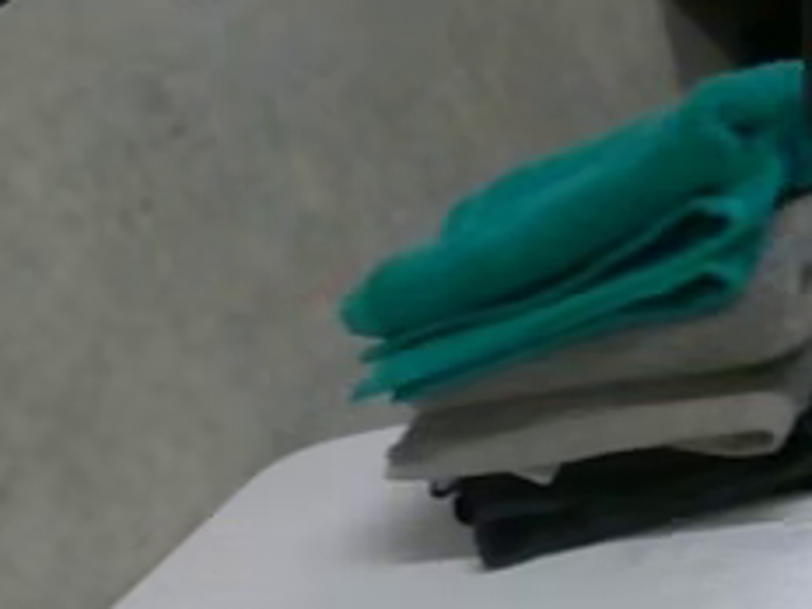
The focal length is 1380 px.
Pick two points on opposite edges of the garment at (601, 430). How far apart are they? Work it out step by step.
Physical size: about 20.1 cm
Edges: (389, 470), (809, 392)
Apparent size = sqrt((809 - 389)^2 + (470 - 392)^2) = 427 px
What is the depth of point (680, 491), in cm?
60.6
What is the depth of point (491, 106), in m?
1.322
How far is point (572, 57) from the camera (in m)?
1.457
